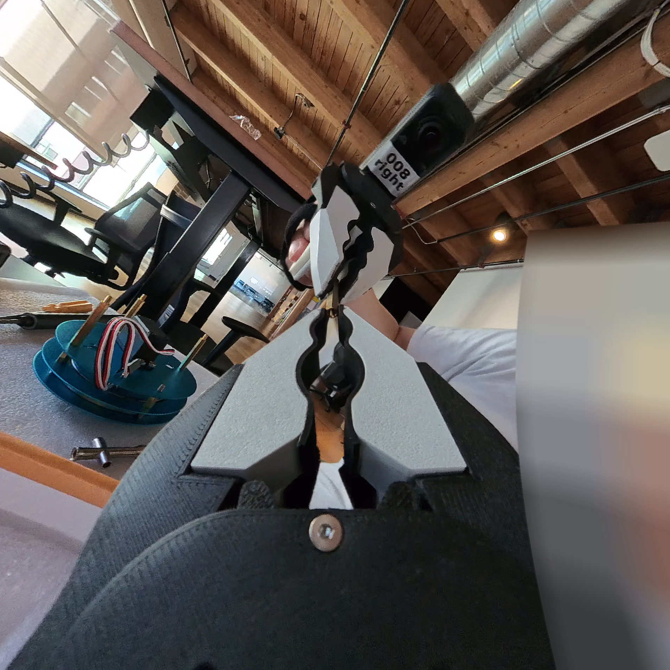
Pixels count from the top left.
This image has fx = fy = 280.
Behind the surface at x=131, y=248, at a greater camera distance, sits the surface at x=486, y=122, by 0.68 m.
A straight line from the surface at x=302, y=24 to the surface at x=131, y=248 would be 3.27 m long.
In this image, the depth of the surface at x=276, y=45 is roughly 3.27 m.
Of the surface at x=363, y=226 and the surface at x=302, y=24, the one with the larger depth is the surface at x=302, y=24.
